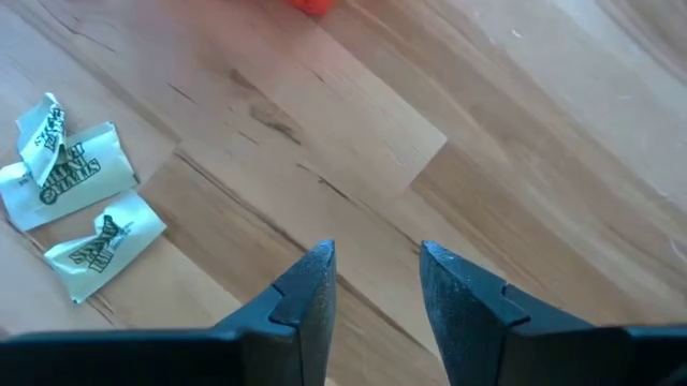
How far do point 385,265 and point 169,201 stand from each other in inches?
4.57

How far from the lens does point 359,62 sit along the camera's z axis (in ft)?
0.58

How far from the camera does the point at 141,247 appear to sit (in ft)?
0.58

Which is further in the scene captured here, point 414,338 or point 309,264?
point 414,338

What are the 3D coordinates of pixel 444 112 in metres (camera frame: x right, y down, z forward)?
(0.049, -0.042, 0.178)

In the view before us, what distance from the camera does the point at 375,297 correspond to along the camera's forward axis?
179mm

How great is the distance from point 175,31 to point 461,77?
14.8cm

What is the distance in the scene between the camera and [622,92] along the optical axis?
178 millimetres

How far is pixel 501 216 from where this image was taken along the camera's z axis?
0.587 feet

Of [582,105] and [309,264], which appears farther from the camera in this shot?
[582,105]

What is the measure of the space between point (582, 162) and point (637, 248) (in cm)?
5.3

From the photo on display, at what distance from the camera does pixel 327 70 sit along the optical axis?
0.18 m

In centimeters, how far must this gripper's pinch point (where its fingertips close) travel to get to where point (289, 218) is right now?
8.1

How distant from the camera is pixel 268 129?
0.18 metres

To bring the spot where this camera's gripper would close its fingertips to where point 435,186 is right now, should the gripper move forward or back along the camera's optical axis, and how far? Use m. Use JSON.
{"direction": "forward", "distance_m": 0.070}

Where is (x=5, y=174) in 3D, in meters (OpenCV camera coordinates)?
(-0.176, -0.010, 0.177)

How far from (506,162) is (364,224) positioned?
79 mm

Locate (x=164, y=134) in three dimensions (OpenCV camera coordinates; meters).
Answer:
(-0.095, -0.031, 0.178)

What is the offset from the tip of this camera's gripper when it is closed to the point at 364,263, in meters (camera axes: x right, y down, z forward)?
(-0.003, 0.017, 0.070)

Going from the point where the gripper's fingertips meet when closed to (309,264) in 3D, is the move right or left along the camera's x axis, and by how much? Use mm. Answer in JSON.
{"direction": "left", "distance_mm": 20}

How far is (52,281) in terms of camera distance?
0.18 metres

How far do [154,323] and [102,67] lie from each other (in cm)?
13.5

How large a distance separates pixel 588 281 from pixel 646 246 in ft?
0.12

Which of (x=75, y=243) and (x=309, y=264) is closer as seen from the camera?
(x=309, y=264)

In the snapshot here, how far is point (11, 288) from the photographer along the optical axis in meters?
0.18
